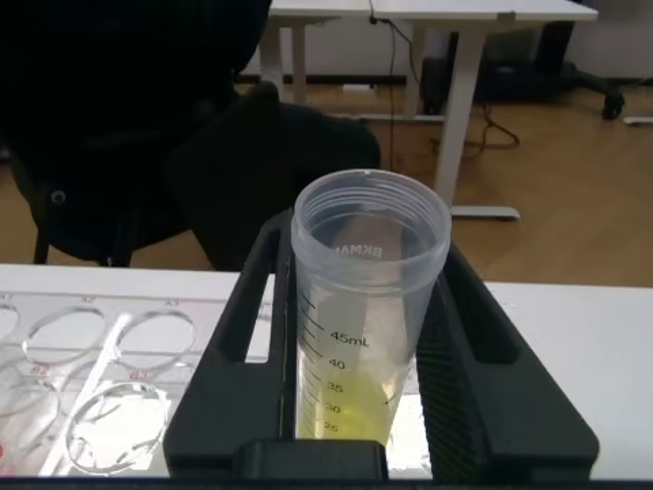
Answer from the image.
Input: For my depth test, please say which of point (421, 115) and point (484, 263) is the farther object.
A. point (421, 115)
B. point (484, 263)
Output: A. point (421, 115)
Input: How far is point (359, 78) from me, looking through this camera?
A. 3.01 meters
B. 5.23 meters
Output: A. 3.01 meters
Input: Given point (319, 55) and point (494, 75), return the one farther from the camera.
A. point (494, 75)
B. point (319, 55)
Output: B. point (319, 55)
